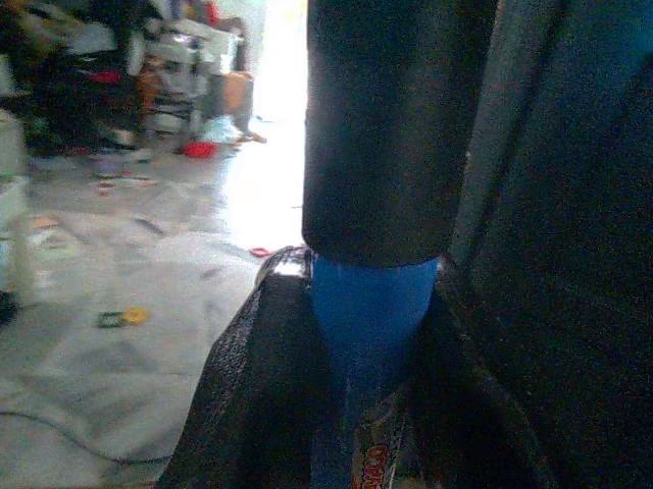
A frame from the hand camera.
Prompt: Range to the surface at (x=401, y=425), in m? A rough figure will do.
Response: 0.08 m

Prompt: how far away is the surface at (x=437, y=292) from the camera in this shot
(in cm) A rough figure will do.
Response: 7 cm

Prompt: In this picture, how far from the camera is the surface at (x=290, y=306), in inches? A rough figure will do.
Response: 3 in

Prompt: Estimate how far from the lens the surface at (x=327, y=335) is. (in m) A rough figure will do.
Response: 0.07 m

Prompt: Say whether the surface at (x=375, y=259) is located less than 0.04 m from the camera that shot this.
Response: no

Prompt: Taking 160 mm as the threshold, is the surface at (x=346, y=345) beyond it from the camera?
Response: no

